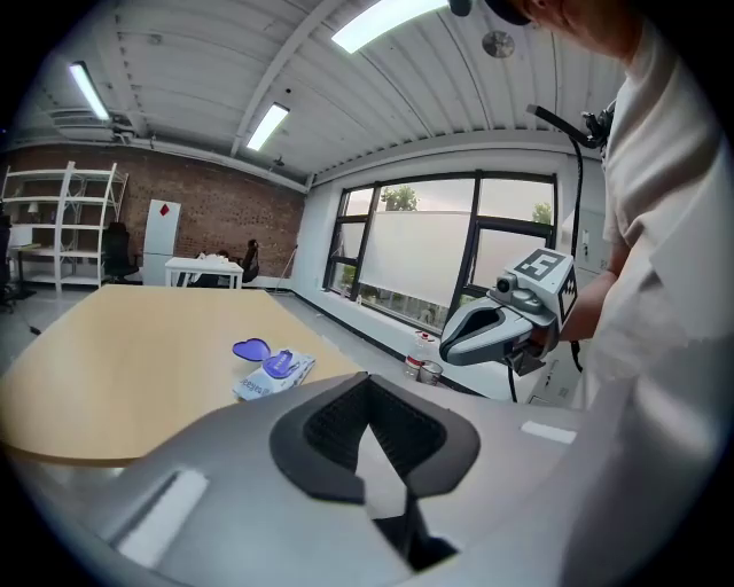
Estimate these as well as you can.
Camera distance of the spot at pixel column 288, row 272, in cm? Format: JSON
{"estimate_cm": 428.4}
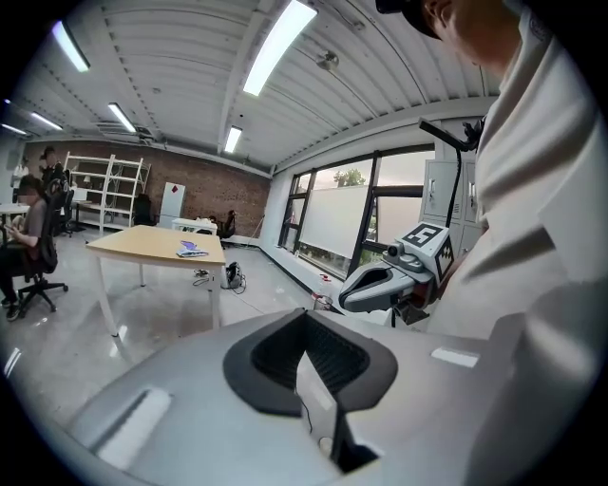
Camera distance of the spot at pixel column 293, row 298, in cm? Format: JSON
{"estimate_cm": 224.8}
